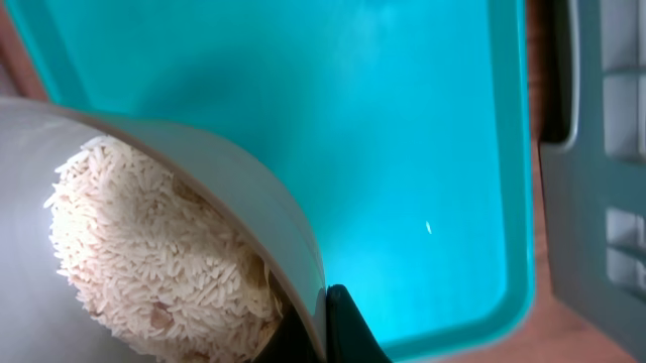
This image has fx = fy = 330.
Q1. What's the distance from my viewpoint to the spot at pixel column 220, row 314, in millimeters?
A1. It's roughly 116 mm from the lens.

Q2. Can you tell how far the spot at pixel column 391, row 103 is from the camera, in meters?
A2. Somewhere near 0.231 m.

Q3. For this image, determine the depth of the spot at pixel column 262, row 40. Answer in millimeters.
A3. Estimated at 214 mm.

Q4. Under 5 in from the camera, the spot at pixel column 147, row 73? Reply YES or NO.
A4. NO

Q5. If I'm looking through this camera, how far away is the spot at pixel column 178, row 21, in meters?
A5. About 0.207 m.

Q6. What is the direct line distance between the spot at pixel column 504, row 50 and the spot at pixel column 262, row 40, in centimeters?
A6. About 16.2 cm.

